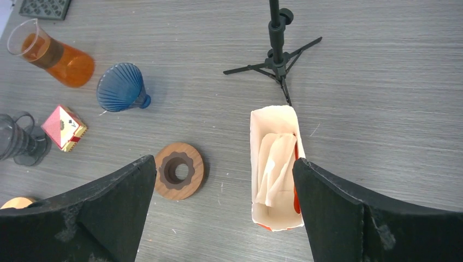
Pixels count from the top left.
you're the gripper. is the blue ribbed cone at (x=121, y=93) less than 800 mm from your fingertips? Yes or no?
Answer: Yes
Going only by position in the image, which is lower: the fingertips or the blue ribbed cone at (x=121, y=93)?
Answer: The fingertips
